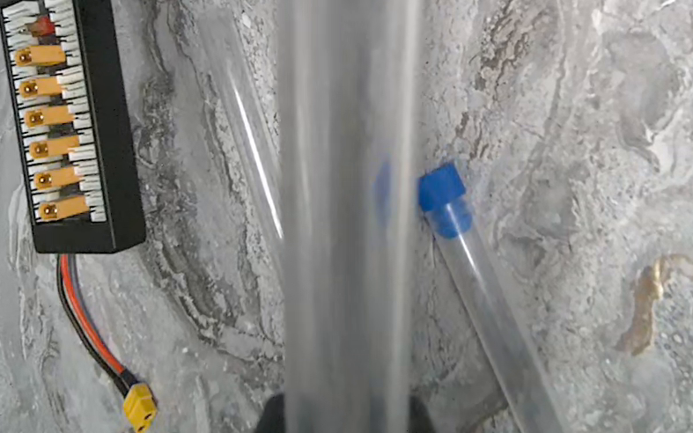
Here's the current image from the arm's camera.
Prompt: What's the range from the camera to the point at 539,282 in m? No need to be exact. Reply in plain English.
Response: I'd estimate 0.19 m.

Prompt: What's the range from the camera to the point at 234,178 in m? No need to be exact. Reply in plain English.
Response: I'd estimate 0.26 m.

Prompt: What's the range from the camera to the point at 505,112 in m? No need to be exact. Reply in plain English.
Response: I'd estimate 0.18 m.

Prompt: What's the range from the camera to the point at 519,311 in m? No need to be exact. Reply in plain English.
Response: I'd estimate 0.20 m.

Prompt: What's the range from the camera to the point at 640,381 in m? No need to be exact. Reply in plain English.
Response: I'd estimate 0.18 m.

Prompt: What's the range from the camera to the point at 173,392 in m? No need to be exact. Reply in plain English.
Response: I'd estimate 0.31 m.

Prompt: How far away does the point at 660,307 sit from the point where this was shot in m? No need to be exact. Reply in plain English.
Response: 0.17 m.

